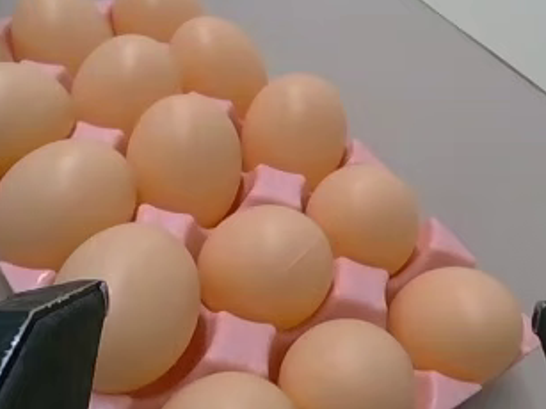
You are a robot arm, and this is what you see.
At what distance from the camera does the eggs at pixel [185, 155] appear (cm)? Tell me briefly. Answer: The eggs at pixel [185, 155] has a depth from the camera of 23.3 centimeters.
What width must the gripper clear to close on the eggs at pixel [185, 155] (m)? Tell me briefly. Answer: From the image, the width of the eggs at pixel [185, 155] is estimated at 0.039 meters.
